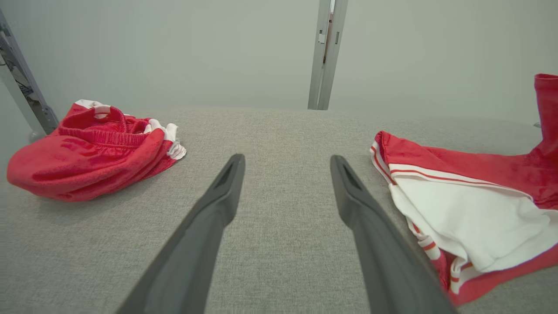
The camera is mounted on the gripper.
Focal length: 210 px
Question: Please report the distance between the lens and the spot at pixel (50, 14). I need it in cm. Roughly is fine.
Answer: 61 centimeters

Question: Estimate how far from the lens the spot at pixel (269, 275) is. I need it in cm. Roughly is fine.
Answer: 18 centimeters

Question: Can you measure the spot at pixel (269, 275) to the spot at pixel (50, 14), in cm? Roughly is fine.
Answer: 97 centimeters

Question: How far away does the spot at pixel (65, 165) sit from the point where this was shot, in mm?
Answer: 193 millimeters

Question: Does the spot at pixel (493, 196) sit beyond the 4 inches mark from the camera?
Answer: yes

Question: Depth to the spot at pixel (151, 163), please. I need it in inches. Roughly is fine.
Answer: 10 inches

